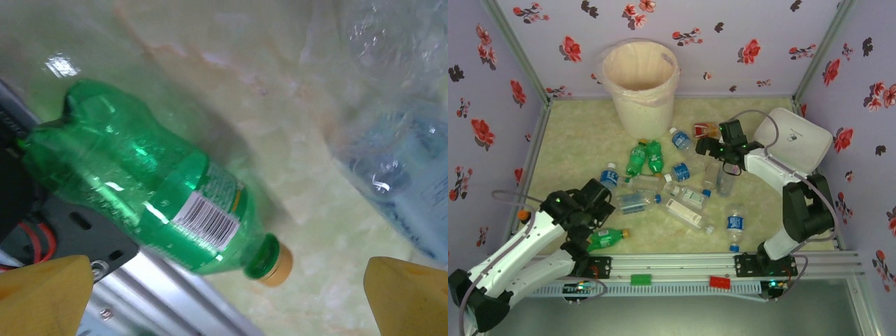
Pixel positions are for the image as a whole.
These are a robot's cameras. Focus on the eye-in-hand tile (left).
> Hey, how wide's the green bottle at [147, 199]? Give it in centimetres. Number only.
5.5
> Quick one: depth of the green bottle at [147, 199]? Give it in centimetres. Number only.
12.6
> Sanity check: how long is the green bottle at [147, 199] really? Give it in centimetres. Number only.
14.1
